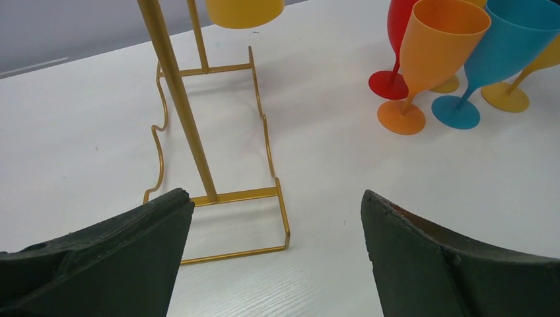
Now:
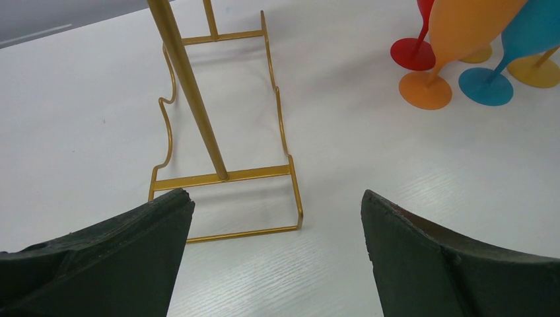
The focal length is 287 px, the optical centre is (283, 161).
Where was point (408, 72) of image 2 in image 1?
[385, 101]
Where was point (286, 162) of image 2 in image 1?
[273, 184]
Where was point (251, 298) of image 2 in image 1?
out of view
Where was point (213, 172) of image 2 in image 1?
[204, 194]
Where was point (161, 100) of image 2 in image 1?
[154, 127]
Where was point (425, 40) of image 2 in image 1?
[399, 72]
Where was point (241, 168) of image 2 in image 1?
[230, 190]
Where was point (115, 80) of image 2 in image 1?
[109, 109]
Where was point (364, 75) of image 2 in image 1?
[345, 104]
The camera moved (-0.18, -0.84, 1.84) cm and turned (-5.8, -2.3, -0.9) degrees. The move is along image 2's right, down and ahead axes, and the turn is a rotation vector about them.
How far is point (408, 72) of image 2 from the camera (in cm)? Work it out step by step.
In image 1: (385, 101)
Lens distortion: small
Corrected for the turn = (385, 101) rotated by (5.8, 2.3, 0.9) degrees = (402, 71)
Disparity in x = 402 − 408 = -6 px, too small to triangulate
Depth by eye ≈ 43.7 cm
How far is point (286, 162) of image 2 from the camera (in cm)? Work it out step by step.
In image 1: (273, 184)
Lens distortion: small
Corrected for the turn = (273, 184) rotated by (5.8, 2.3, 0.9) degrees = (284, 155)
Disparity in y = 155 − 162 = -7 px, too small to triangulate
Depth by eye ≈ 36.5 cm
